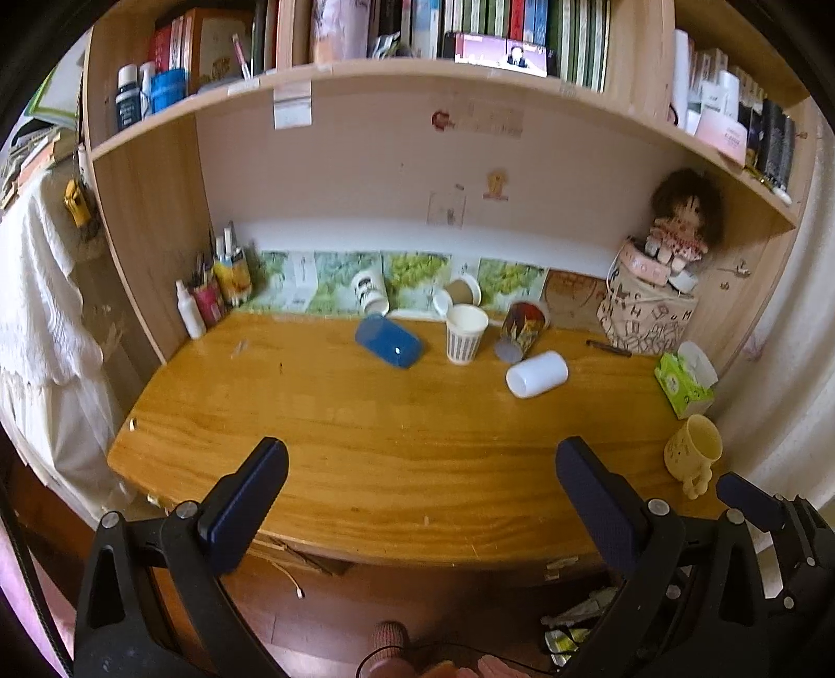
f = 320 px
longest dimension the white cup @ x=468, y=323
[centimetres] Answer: Roughly 10.1 centimetres at its longest.
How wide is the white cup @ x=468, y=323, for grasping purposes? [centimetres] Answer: 5.8 centimetres, roughly.
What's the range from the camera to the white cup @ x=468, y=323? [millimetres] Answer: It's 521 millimetres away.
